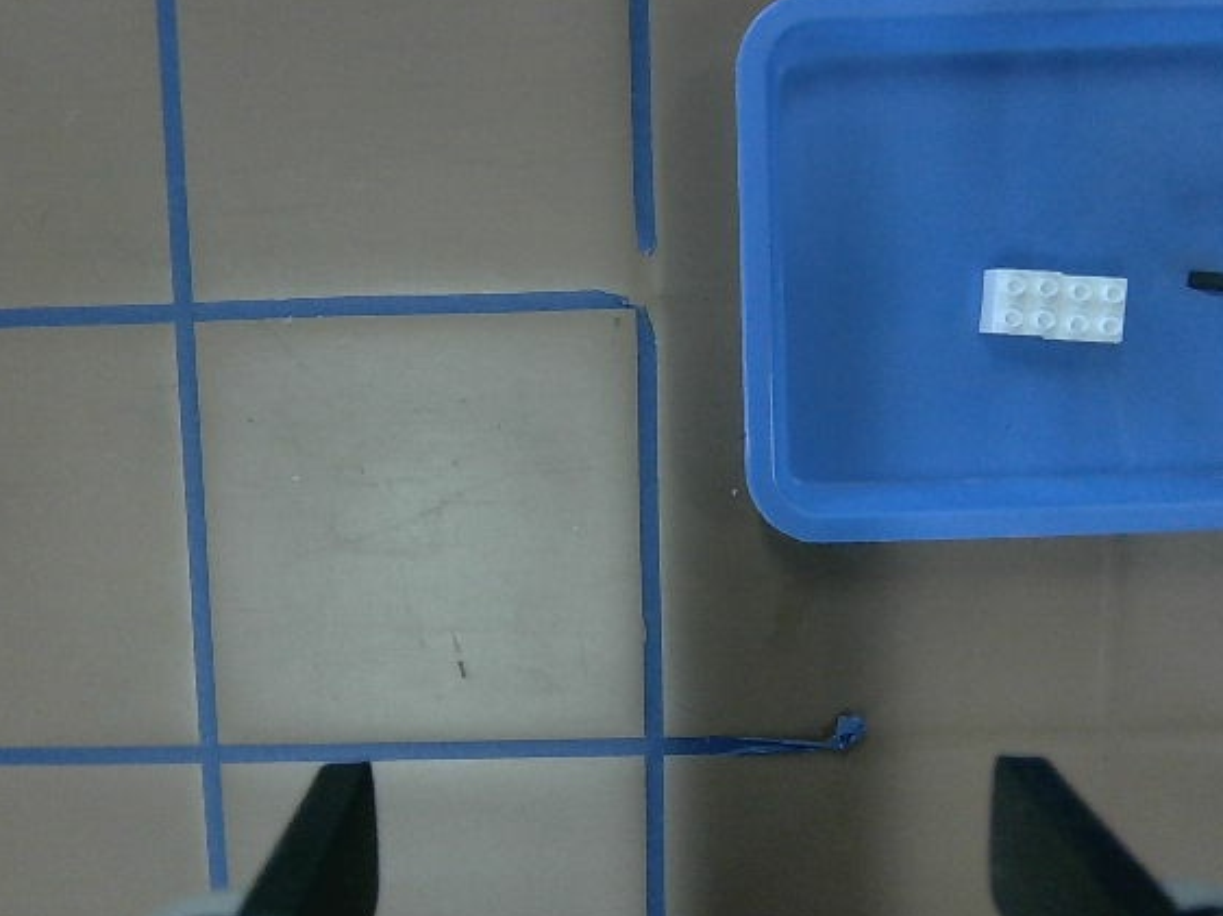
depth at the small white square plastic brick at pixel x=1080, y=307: 49.7 centimeters
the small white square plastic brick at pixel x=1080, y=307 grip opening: 3.2 centimeters
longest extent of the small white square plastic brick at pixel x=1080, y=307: 6.9 centimeters
